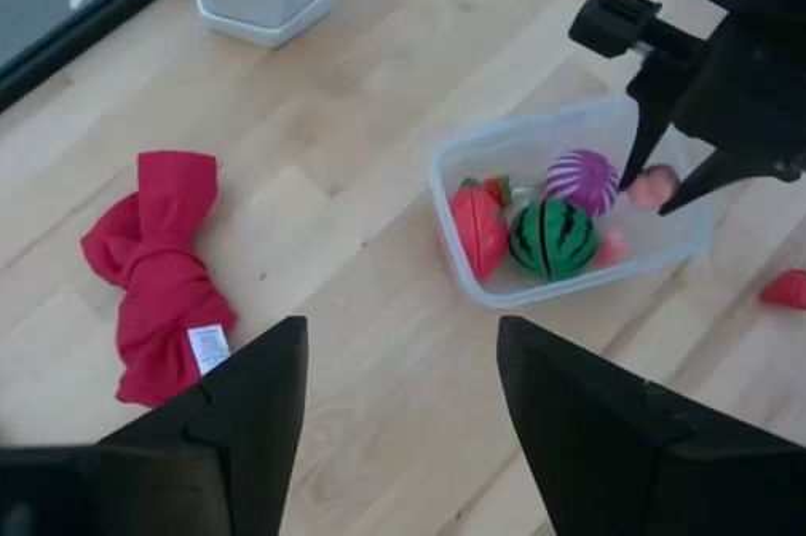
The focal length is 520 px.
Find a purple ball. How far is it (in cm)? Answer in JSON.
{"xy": [581, 177], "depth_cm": 38.6}
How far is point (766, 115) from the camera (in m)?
0.215
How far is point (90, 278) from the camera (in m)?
0.406
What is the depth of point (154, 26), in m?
0.462
